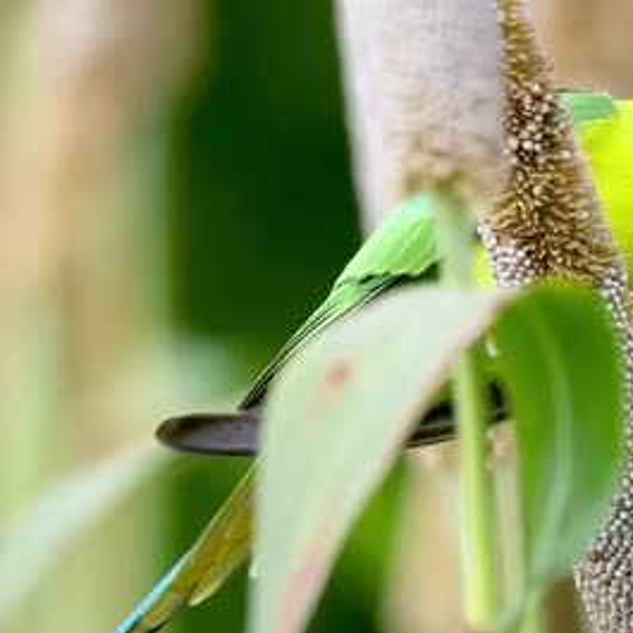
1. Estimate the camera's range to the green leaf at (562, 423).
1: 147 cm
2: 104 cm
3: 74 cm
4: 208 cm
3
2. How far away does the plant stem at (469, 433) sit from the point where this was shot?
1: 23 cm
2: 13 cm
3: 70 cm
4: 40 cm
3
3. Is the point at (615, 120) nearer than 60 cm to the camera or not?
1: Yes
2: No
2
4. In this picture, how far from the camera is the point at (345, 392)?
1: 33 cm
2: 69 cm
2
